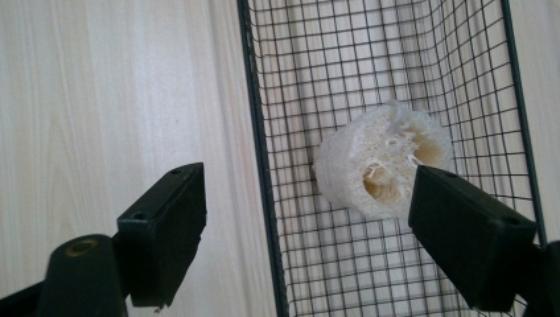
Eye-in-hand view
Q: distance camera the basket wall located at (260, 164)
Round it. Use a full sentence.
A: Measured from the camera, the basket wall located at (260, 164) is 15 cm away.
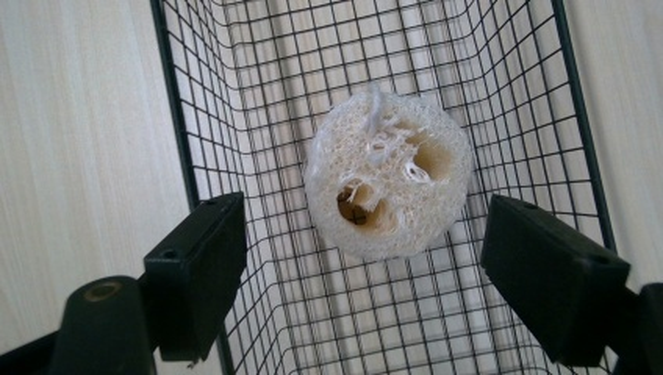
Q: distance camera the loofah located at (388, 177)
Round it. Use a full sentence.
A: Measured from the camera, the loofah located at (388, 177) is 12 cm away.
